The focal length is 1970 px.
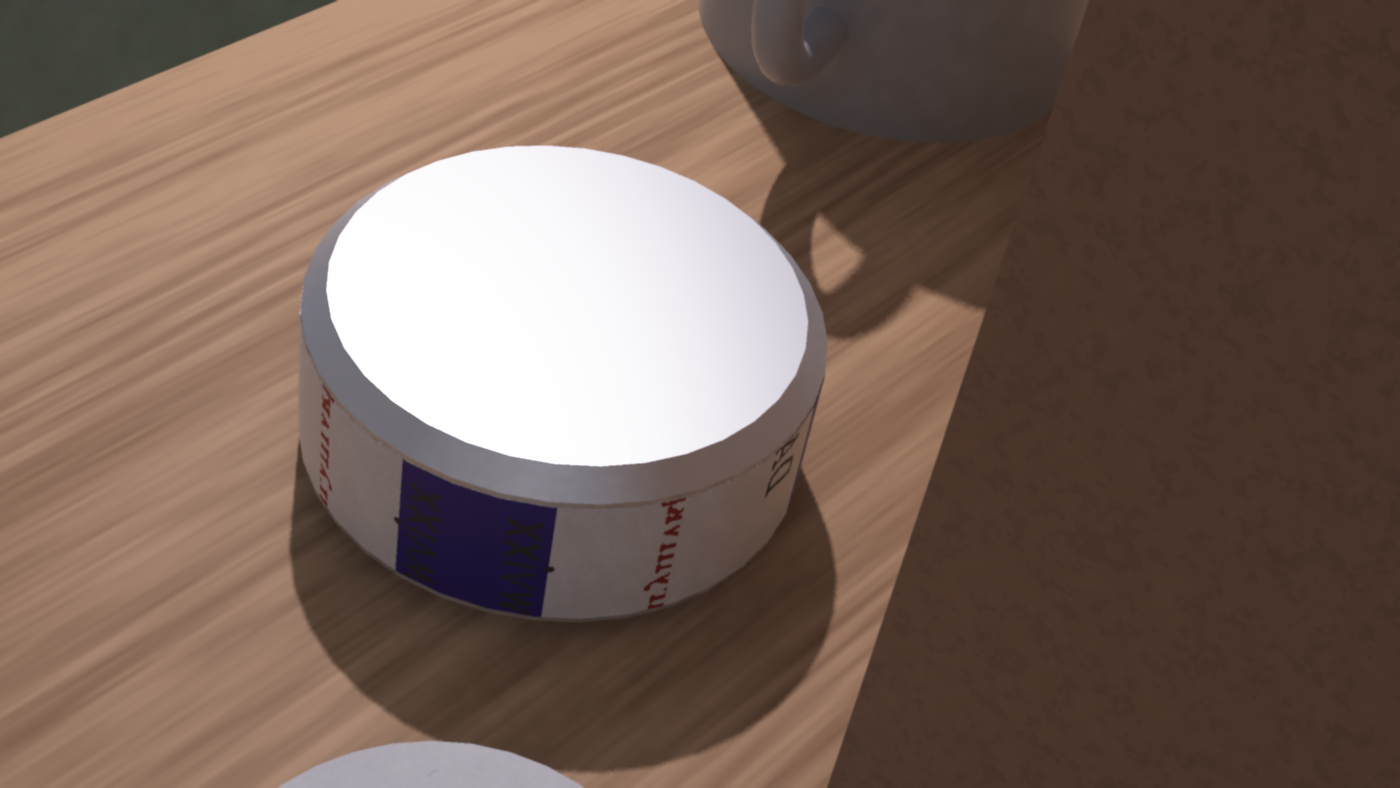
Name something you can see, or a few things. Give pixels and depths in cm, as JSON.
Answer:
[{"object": "can", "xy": [556, 382], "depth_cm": 29.9}]

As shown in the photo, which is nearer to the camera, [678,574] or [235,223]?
[678,574]

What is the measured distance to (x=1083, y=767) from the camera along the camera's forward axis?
230mm

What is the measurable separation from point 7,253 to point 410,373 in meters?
0.10

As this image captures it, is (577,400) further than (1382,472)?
Yes

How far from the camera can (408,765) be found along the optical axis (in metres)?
0.26

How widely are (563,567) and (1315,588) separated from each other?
0.426 ft

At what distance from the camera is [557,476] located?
287 mm

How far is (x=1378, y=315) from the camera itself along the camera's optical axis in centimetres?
17.7

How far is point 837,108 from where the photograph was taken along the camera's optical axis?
1.368 feet

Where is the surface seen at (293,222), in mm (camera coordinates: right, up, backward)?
(-77, 32, -371)

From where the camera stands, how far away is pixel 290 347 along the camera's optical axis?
1.136 ft

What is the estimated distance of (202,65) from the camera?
0.40 metres

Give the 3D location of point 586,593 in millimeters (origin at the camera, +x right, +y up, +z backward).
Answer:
(-17, -31, -301)

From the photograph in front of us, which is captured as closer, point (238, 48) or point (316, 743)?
point (316, 743)

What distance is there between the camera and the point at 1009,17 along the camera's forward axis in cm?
40.2

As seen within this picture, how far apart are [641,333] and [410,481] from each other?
4.5 cm

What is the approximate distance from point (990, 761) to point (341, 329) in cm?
12.1
